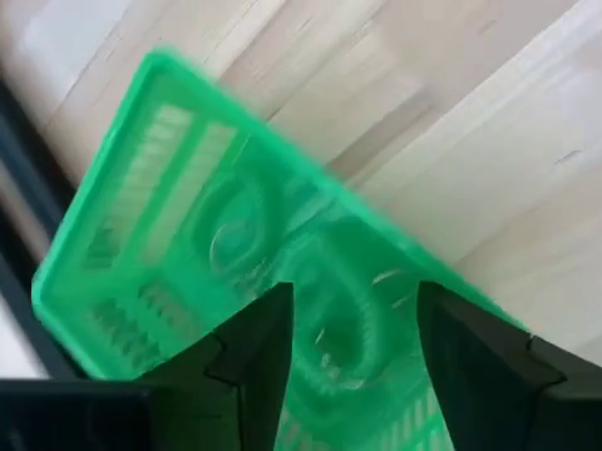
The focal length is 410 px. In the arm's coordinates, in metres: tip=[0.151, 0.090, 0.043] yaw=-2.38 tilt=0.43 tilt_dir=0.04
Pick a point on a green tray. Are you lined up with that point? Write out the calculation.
Green tray: pixel (153, 252)
Going straight down, the gripper lands at: (376, 269)
Offset right in the picture: about -0.105 m
Offset up in the picture: about 0.003 m
Picture right, in the arm's axes = (cos(yaw), sin(yaw)) = (cos(-2.38), sin(-2.38)) = (-0.724, -0.690)
Picture up, in the arm's axes = (-sin(yaw), cos(yaw)) = (0.690, -0.724)
Move = offset right * picture right + offset up * picture up = -0.105 * (-0.724, -0.690) + 0.003 * (0.690, -0.724) = (0.078, 0.070) m
Target = tip + move = (0.151, 0.090) + (0.078, 0.070) = (0.229, 0.160) m
Length of the move = sqrt(0.078^2 + 0.070^2) = 0.105 m
Lined up (within 0.02 m)? 0.105 >= 0.02, so no
